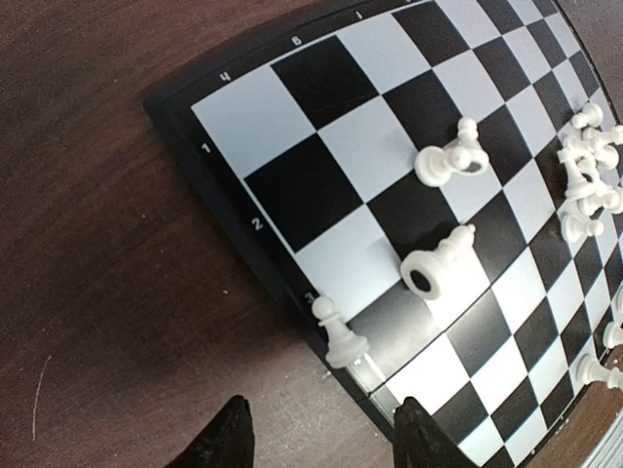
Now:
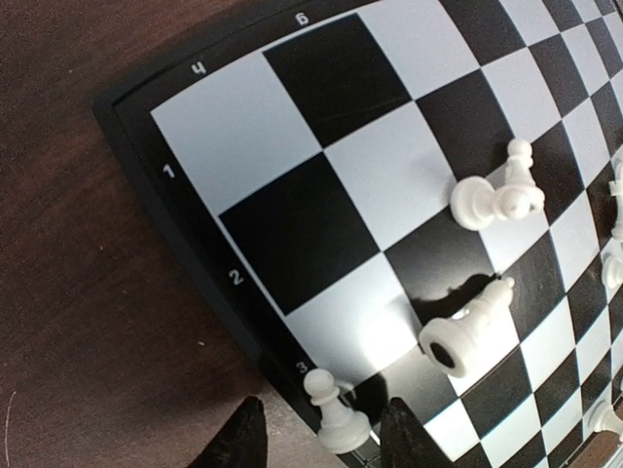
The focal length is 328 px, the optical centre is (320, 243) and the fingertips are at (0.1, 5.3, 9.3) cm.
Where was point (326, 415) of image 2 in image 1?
[331, 334]
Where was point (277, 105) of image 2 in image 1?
[282, 101]
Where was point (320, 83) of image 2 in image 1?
[312, 85]
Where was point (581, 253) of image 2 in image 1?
[537, 211]
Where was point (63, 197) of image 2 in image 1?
[111, 177]
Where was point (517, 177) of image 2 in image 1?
[464, 144]
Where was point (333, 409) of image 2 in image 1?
[336, 328]
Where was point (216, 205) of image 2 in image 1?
[242, 171]
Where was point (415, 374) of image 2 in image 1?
[401, 306]
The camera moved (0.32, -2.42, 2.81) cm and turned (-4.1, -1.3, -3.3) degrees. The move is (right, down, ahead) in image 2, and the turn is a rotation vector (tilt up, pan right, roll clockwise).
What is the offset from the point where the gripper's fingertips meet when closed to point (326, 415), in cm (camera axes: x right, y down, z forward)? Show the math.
In image 1: (331, 334)
Lens distortion: too large to triangulate
Estimated depth ≈ 8.3 cm
Right of the camera ≈ 0.2 cm
Down from the camera ≈ 4.8 cm
From the fingertips = (right, down, depth) - fingertips = (0.2, 4.8, 8.3) - (0.1, 5.3, 9.3) = (0.1, -0.5, -1.0) cm
Would the fingertips close on that exact spot? yes
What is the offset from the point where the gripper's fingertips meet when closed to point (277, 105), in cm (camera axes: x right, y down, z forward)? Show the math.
In image 1: (282, 101)
Lens distortion: too large to triangulate
Estimated depth ≈ 7.9 cm
Right of the camera ≈ -1.1 cm
Down from the camera ≈ -3.5 cm
From the fingertips = (right, down, depth) - fingertips = (-1.1, -3.5, 7.9) - (0.1, 5.3, 9.3) = (-1.2, -8.8, -1.4) cm
Would the fingertips close on that exact spot? no
